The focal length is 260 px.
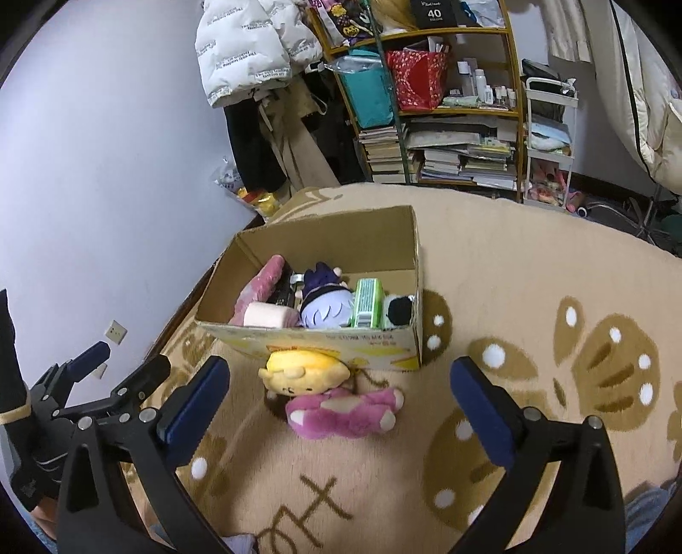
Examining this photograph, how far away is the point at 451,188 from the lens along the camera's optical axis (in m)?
1.019

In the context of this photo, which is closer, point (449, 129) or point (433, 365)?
point (433, 365)

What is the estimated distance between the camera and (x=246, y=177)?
3.405 ft

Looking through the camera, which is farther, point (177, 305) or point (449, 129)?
point (177, 305)

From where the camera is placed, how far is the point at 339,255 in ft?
1.148

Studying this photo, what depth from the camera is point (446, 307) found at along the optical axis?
0.307 meters

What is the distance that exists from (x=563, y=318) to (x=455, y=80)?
985 millimetres

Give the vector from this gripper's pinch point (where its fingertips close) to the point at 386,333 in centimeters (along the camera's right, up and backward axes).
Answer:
(3.4, -0.3, -6.9)

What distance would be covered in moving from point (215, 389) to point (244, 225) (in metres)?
1.381

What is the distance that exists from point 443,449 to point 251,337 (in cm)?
22.9

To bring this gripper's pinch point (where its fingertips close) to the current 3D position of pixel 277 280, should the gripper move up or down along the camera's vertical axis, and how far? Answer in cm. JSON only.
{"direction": "up", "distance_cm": 4.0}

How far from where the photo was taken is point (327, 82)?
943mm

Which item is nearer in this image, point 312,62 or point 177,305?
point 312,62

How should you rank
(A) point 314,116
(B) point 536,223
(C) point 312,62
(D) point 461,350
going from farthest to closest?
(A) point 314,116 > (C) point 312,62 > (B) point 536,223 > (D) point 461,350

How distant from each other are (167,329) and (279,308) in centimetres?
112.0

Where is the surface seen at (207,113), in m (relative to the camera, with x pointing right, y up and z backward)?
(-0.633, 0.807, -0.940)

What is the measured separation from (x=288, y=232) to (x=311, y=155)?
2.856 feet

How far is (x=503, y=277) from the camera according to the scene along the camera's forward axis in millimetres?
303

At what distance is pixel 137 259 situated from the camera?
891mm

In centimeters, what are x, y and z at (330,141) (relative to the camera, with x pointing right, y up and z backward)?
(-4.5, 64.9, -108.6)

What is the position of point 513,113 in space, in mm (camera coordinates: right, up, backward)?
(611, 597, -630)

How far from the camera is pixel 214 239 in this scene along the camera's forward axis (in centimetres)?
120.8

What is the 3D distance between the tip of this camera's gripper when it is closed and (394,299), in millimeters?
168

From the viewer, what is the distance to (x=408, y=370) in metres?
0.271

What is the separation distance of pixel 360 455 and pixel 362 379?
0.291 ft

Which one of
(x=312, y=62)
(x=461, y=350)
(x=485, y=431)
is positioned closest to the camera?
(x=485, y=431)

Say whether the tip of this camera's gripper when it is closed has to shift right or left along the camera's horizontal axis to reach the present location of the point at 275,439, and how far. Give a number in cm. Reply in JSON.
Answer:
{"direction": "left", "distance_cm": 7.8}
